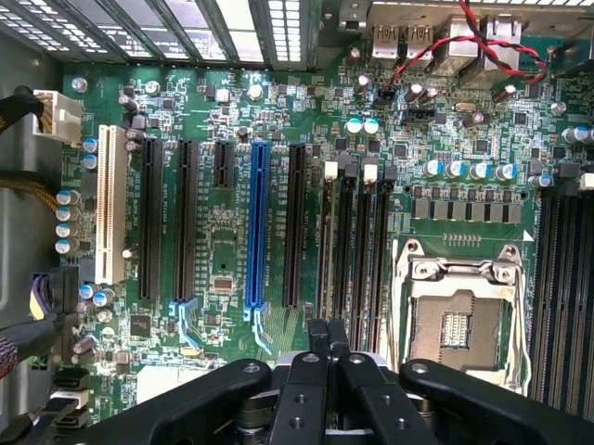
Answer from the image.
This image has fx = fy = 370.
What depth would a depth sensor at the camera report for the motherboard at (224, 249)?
It's 20.9 centimetres away.
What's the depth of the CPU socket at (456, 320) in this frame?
Estimated at 20.6 centimetres.
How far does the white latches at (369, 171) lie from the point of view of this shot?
It's roughly 18.7 centimetres from the lens.
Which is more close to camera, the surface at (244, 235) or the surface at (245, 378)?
The surface at (245, 378) is nearer.
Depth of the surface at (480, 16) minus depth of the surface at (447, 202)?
That's about -3.0 centimetres.
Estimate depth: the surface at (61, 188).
20.7 centimetres.
